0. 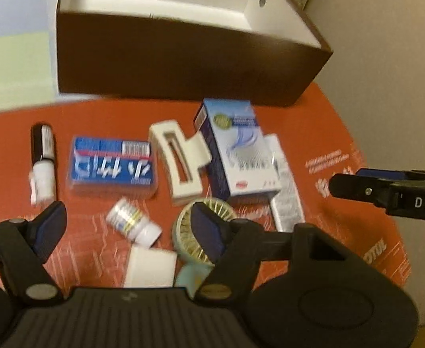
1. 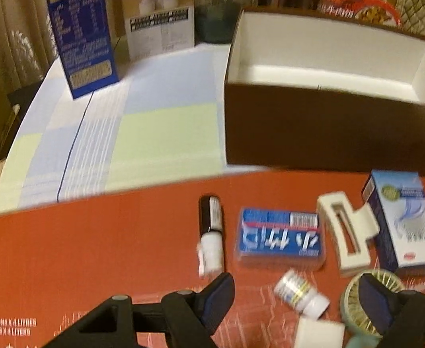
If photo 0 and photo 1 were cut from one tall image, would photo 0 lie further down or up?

down

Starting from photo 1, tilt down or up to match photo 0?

down

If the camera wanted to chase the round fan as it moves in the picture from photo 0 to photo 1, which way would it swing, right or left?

right

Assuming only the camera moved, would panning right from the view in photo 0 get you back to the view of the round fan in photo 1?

no

